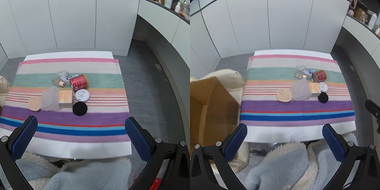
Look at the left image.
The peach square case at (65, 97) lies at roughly 36.0 cm from the camera.
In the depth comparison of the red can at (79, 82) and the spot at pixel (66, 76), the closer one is the red can at (79, 82).
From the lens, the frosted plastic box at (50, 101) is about 34.7 cm away.
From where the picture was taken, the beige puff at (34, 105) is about 37.0 cm away.
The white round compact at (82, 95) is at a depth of 40.2 cm.
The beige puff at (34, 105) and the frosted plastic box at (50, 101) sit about 8.8 cm from each other.
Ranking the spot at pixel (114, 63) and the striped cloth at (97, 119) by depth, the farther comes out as the spot at pixel (114, 63).
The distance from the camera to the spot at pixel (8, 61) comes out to 114.4 cm.
